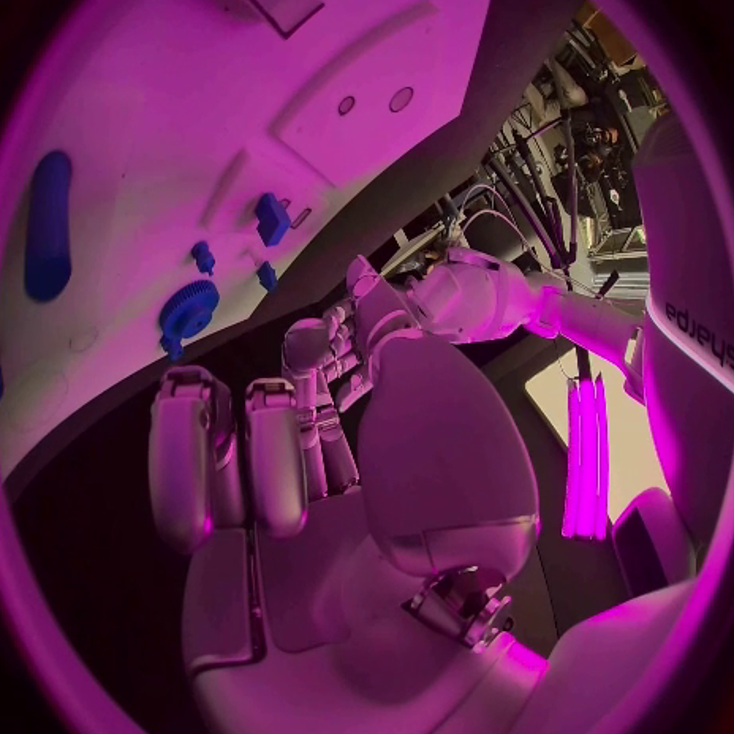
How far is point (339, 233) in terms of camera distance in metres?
0.314

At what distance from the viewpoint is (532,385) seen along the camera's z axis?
205.6 centimetres

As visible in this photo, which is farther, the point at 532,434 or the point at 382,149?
the point at 532,434

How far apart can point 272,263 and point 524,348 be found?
10.875 ft

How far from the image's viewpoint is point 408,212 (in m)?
0.477

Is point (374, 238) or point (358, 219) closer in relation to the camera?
point (358, 219)

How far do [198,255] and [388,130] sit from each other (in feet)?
0.569

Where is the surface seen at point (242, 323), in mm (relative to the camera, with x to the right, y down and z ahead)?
(-237, -67, 364)

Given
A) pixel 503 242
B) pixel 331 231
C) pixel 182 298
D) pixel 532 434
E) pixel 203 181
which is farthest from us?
pixel 532 434

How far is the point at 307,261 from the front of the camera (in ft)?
1.089

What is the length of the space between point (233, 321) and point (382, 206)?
0.942 feet

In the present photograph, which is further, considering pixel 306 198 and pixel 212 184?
pixel 306 198

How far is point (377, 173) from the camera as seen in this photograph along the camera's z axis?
0.210 m

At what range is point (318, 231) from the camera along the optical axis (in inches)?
9.99

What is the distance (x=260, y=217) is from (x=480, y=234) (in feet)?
4.881

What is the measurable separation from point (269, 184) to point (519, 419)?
2528mm

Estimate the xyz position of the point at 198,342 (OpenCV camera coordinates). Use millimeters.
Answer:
(-252, -30, 260)

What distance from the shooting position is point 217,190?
0.307ft

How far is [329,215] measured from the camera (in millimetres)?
234

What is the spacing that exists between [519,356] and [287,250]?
3.203 m

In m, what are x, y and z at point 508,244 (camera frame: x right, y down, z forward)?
(0.898, -0.622, 1.099)

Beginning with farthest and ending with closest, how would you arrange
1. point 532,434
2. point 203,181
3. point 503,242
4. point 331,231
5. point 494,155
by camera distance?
point 532,434, point 503,242, point 494,155, point 331,231, point 203,181

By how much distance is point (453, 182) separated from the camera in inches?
17.47
